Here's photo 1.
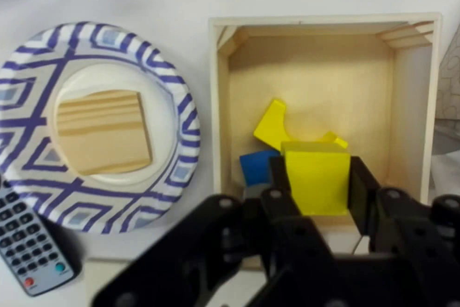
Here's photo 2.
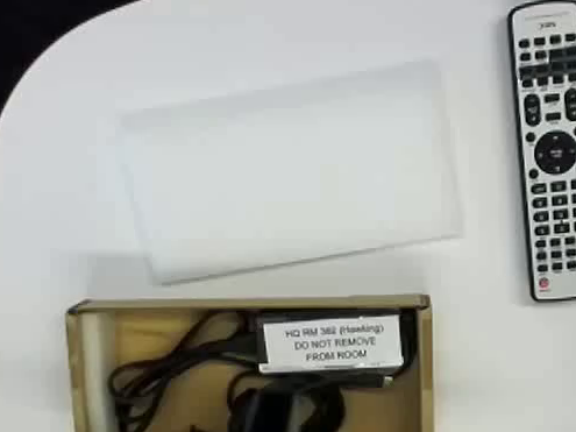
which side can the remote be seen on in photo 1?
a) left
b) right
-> a
